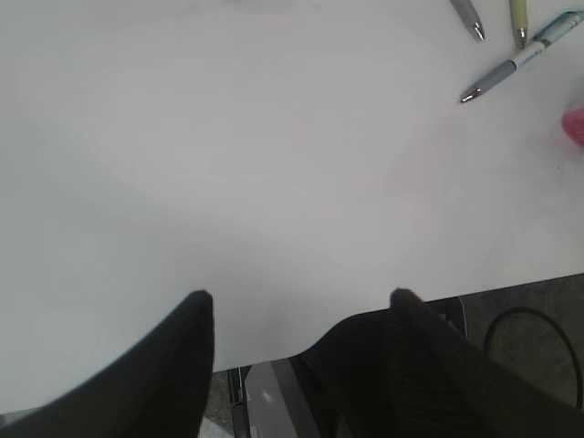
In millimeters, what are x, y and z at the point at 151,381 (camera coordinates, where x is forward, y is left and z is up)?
(77, 24, -30)

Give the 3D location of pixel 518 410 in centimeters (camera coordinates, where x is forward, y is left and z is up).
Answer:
(6.8, -3.4, -3.1)

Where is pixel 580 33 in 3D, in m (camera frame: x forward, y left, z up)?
(0.406, -0.259, 0.154)

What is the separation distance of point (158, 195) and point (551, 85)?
35.3cm

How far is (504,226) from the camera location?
39.8 centimetres

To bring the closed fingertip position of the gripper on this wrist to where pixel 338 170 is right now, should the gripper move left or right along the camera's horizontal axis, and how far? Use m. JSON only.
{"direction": "right", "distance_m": 0.036}

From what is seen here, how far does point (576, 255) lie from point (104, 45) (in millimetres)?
438

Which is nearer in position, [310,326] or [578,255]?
[310,326]

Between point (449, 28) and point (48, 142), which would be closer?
point (48, 142)

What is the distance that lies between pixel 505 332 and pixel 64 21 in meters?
1.396

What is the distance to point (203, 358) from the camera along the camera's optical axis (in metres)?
0.106

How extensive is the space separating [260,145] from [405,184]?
12.8cm

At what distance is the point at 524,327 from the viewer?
136.0 centimetres

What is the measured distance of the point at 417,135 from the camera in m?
0.384

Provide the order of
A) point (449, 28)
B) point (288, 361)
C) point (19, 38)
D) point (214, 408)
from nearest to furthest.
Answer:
point (19, 38), point (449, 28), point (288, 361), point (214, 408)

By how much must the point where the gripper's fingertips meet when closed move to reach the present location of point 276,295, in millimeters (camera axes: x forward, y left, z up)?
(248, 16, -43)

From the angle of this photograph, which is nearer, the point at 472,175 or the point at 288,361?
the point at 472,175

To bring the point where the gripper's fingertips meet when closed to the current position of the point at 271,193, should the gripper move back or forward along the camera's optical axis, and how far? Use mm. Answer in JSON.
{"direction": "forward", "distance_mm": 245}

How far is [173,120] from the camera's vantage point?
1.157ft

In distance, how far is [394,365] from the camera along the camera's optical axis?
0.112m

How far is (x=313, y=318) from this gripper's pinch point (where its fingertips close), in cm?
26.2

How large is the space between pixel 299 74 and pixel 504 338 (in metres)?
1.271

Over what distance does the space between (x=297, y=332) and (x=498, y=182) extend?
217mm

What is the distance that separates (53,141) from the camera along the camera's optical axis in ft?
1.113

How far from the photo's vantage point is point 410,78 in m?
0.382

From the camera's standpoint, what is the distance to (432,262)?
389 mm

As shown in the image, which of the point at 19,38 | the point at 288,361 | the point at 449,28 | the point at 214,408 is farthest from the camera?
the point at 214,408
